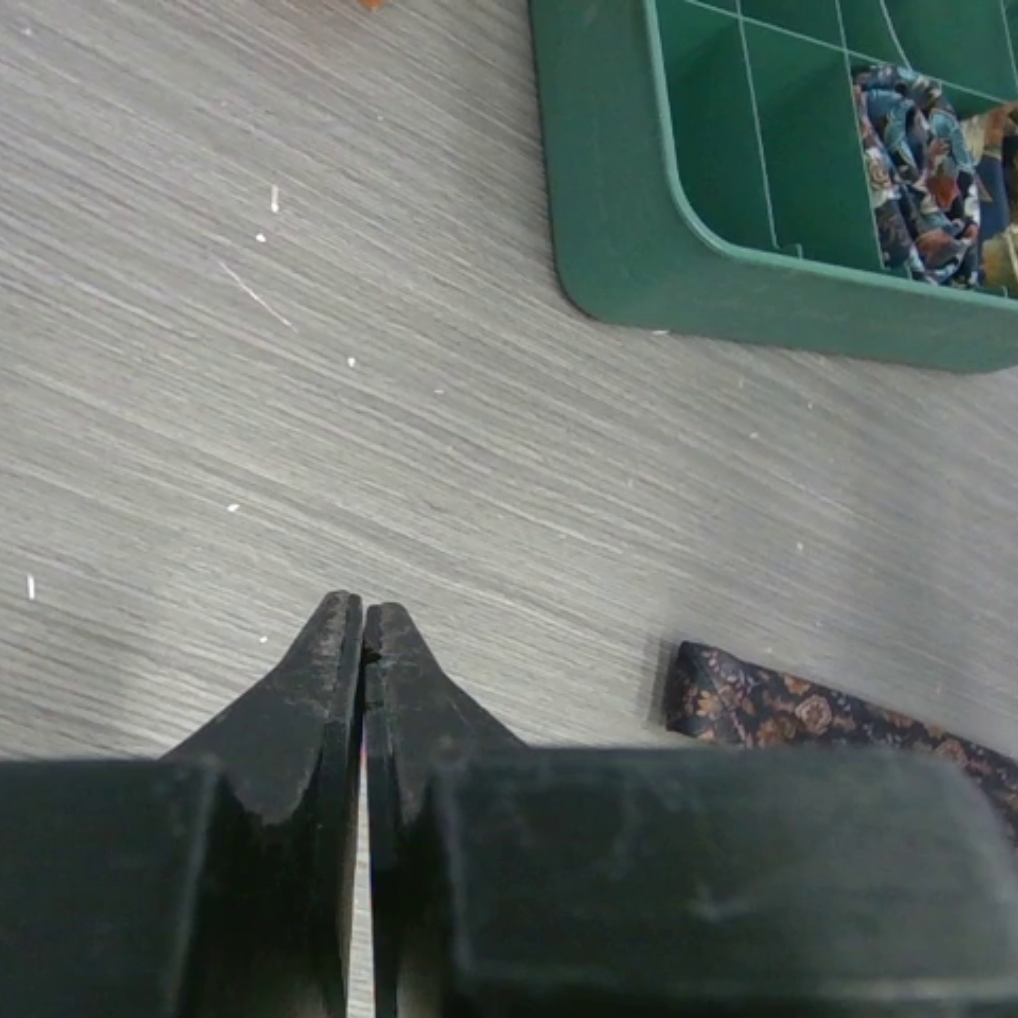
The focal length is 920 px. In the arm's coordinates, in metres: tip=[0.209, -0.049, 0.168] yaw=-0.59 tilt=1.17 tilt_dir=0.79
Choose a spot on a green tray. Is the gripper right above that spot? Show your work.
Green tray: pixel (703, 149)
Going straight down, the gripper lands at: (162, 685)
Gap right in the image: about 0.195 m
Gap up in the image: about 0.219 m
Image right, in the arm's axes = (cos(yaw), sin(yaw)) = (cos(-0.59), sin(-0.59)) = (0.831, -0.556)
Image up, in the arm's axes = (-sin(yaw), cos(yaw)) = (0.556, 0.831)
Move = gap right * image right + gap up * image up = 0.195 * (0.831, -0.556) + 0.219 * (0.556, 0.831) = (0.284, 0.074) m
New position = tip + move = (0.209, -0.049) + (0.284, 0.074) = (0.493, 0.025) m
Distance to move = sqrt(0.284^2 + 0.074^2) = 0.293 m
Lined up (within 0.02 m)? 0.293 >= 0.02, so no
